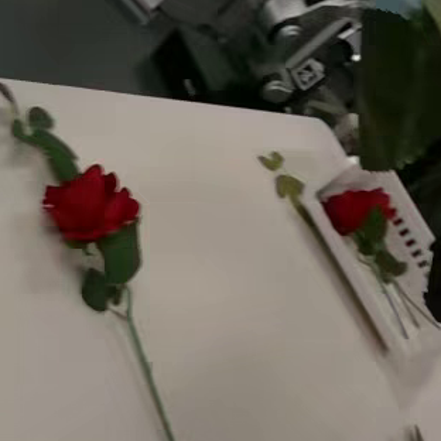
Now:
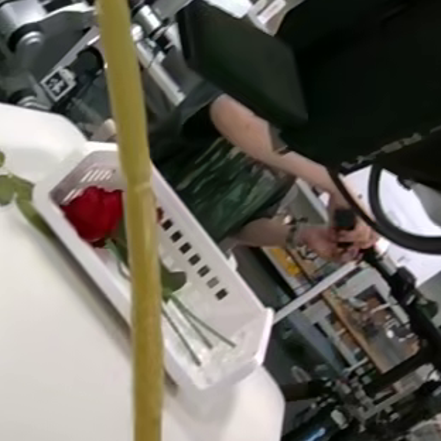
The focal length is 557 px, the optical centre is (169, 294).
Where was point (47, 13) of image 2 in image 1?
[306, 7]
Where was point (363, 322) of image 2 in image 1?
out of view
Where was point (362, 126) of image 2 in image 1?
out of view
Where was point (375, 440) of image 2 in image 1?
out of view
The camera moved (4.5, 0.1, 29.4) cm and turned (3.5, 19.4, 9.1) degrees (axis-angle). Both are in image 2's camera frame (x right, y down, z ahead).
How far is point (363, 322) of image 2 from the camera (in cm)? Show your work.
Match in image 1: out of view, so can't triangulate
Estimated depth: about 311.4 cm
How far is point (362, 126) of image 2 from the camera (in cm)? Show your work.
Match in image 1: out of view, so can't triangulate
Estimated depth: about 19.2 cm
